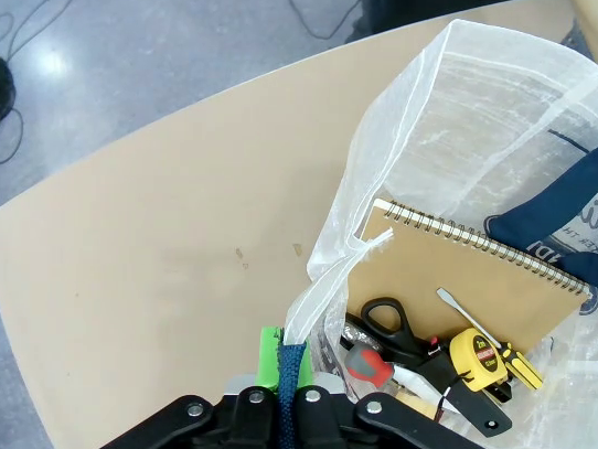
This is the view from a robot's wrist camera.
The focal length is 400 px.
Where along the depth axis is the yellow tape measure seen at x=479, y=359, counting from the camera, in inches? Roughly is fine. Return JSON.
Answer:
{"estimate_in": 11}
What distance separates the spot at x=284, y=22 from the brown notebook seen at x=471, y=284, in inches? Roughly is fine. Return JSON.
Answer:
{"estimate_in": 54}
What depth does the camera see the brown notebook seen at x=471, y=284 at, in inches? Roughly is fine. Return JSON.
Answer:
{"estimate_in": 11}
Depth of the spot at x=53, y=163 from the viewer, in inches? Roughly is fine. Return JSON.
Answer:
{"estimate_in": 53}
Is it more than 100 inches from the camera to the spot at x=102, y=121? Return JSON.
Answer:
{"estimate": false}
